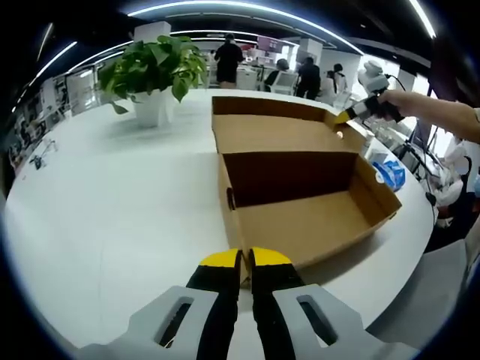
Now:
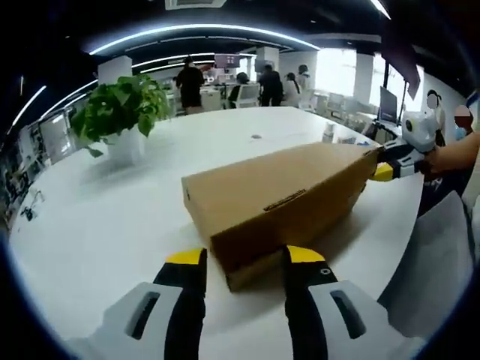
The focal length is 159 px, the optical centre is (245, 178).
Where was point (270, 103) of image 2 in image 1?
[305, 96]
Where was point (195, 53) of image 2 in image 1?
[237, 31]
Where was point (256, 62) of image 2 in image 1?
[298, 52]
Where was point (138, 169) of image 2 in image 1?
[163, 133]
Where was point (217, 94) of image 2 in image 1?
[253, 75]
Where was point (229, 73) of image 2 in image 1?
[270, 57]
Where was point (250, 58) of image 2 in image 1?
[292, 46]
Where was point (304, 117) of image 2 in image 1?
hidden
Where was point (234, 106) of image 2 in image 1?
[269, 90]
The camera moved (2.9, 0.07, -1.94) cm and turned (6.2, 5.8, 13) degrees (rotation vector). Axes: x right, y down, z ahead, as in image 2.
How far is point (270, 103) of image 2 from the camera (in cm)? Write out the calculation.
In image 1: (305, 96)
Lens distortion: too large to triangulate
Depth ≈ 299.3 cm
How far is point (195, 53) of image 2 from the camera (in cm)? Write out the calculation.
In image 1: (237, 31)
Lens distortion: too large to triangulate
Depth ≈ 450.4 cm
